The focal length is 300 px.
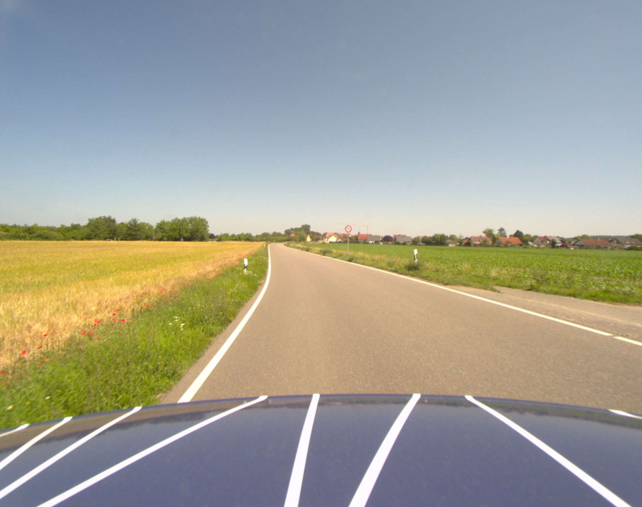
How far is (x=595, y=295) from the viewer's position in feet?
32.0

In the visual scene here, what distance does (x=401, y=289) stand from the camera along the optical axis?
9.98 metres

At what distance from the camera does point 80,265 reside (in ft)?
62.8

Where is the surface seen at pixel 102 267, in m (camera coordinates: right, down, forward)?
(-13.12, 0.84, 17.68)

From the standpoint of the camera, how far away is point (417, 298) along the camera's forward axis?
8.44 meters

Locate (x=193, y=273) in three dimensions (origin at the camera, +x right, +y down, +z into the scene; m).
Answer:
(-6.17, 0.96, 14.25)

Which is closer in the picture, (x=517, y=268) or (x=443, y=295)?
(x=443, y=295)

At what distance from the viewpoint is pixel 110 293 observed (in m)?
9.24

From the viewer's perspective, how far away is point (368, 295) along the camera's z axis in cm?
903

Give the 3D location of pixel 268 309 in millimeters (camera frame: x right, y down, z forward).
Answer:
(-1358, 1451, 7727)

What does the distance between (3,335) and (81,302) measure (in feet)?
9.01

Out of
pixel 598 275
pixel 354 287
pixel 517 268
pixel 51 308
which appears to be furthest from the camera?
pixel 517 268

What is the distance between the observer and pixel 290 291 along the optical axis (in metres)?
10.5

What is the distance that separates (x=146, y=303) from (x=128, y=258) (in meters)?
22.0

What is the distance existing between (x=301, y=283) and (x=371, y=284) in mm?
2947

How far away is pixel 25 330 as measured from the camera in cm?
548

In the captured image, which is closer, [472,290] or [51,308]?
[51,308]

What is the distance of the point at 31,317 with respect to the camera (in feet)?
21.8

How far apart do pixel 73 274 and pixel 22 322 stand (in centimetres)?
984

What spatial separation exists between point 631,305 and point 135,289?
1494 centimetres

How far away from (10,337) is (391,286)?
31.3 ft

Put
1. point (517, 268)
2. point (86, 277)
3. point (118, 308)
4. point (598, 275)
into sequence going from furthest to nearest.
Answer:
point (517, 268) → point (598, 275) → point (86, 277) → point (118, 308)

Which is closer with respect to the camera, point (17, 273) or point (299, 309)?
point (299, 309)
